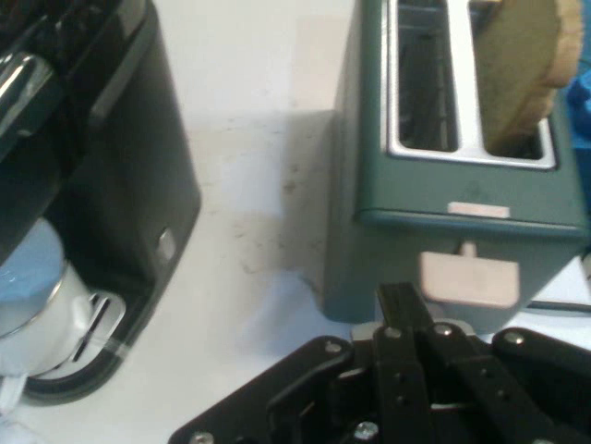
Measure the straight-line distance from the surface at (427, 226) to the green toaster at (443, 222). About 0.9 centimeters
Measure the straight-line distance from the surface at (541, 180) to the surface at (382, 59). About 12.1 centimeters
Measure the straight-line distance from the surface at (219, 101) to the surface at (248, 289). About 20.0 centimeters
